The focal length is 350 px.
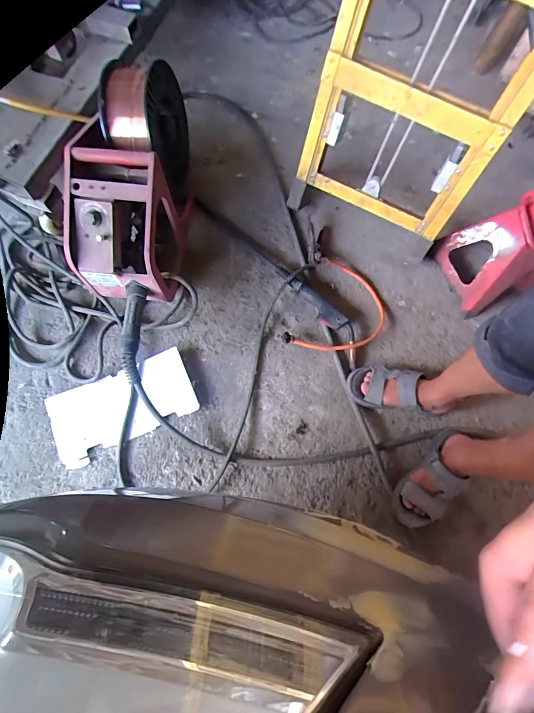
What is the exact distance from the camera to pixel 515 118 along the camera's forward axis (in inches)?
26.87

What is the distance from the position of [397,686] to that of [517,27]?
187.0 centimetres

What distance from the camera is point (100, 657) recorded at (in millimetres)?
183

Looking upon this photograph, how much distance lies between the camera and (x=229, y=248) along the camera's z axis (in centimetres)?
103.9

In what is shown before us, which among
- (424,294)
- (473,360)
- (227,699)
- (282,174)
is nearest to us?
(227,699)

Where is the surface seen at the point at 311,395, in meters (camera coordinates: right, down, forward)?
(0.116, 0.100, 0.920)

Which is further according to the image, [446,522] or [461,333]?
[461,333]

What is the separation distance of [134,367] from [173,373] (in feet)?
0.430

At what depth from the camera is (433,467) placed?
0.794m

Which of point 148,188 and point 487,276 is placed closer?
point 148,188

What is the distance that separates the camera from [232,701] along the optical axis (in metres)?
0.180

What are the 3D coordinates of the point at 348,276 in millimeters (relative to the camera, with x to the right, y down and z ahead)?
(232, -227, 1007)

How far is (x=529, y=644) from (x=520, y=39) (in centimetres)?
184.7

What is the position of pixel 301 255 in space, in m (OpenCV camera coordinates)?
(0.098, -0.291, 1.024)

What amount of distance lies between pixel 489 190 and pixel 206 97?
3.347 ft

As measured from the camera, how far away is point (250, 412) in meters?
0.906

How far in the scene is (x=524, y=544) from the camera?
165 mm

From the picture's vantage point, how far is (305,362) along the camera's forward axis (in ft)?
3.104

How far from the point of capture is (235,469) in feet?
2.805

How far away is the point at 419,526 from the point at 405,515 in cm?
3.7

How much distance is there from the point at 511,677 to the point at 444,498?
2.487ft

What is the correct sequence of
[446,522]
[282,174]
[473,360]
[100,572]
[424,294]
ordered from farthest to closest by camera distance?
1. [282,174]
2. [424,294]
3. [446,522]
4. [473,360]
5. [100,572]

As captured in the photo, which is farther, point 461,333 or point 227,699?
point 461,333
